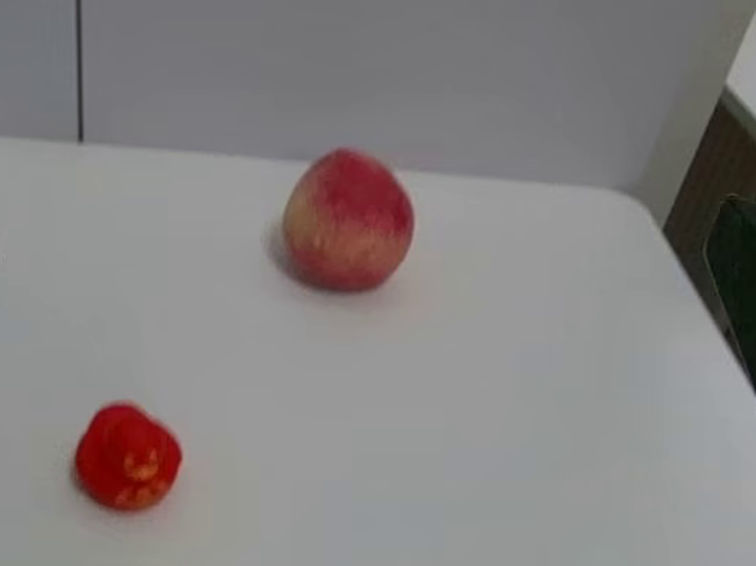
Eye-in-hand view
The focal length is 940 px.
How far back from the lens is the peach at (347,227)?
0.504 metres
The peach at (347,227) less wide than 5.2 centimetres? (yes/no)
No
